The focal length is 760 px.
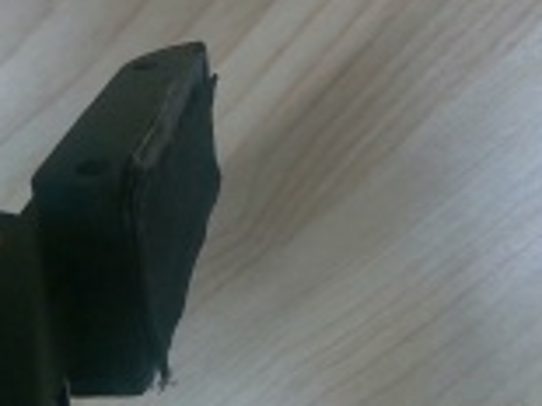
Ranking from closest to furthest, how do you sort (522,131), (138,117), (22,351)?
(22,351) → (138,117) → (522,131)

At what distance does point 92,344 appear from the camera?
0.084 metres

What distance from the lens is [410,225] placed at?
17.0 centimetres

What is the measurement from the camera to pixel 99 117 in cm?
9.0

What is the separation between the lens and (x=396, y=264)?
17.1 cm

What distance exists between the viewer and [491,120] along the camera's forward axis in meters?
0.167

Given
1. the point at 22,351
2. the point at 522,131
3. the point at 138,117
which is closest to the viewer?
the point at 22,351

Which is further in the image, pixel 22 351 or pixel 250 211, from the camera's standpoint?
pixel 250 211

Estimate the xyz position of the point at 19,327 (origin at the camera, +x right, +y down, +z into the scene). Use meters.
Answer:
(-0.020, 0.010, 0.067)

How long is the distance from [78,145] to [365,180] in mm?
95

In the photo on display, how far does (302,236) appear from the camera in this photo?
0.172m

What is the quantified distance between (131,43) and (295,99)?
0.038 meters

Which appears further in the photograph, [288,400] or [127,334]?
[288,400]

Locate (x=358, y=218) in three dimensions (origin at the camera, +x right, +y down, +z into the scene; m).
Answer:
(0.020, 0.003, 0.171)

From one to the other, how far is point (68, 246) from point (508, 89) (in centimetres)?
11.7

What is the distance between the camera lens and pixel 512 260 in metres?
0.170

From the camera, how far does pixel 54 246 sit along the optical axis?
3.17 inches

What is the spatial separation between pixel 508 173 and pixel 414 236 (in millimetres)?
26

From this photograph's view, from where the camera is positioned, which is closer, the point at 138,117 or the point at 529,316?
the point at 138,117

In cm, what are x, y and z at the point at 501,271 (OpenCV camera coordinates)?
(5.2, 1.5, 17.0)

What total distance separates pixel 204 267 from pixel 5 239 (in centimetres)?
9.8

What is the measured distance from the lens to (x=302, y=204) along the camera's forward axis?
171 millimetres

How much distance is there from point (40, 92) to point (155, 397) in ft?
0.235
